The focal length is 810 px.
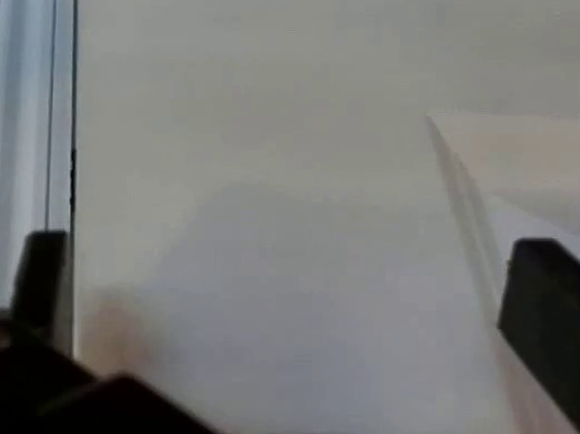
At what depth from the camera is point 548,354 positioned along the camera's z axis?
15.7cm

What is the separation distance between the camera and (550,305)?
0.511 ft

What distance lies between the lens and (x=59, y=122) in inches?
16.98

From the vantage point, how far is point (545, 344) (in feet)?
0.52

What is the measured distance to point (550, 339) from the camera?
15.6cm

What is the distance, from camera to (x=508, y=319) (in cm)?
17.4

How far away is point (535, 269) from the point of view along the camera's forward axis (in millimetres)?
162
